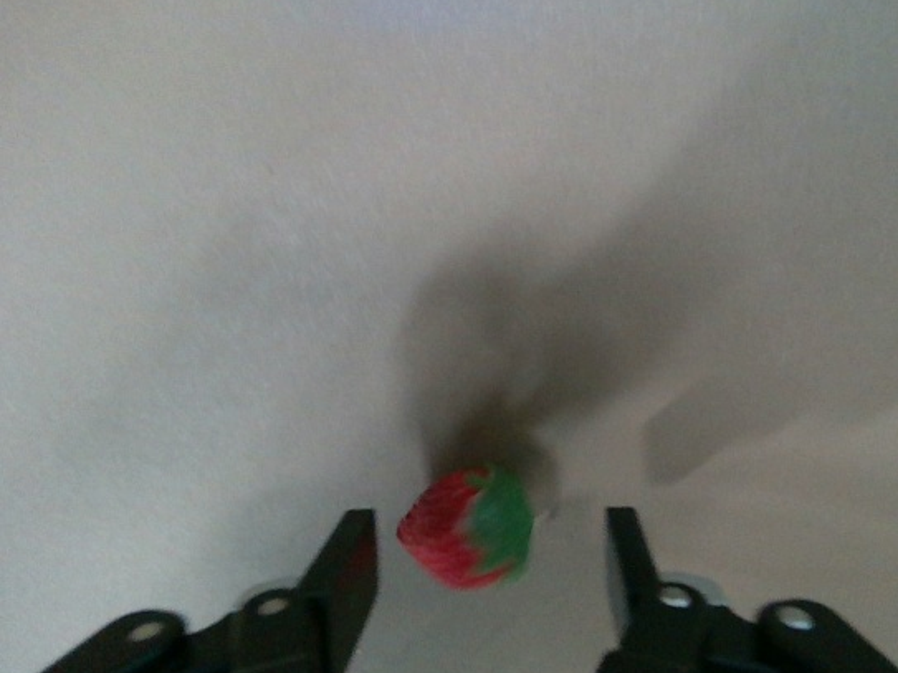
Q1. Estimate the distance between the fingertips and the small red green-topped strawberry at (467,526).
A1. I'd put it at 17 millimetres.

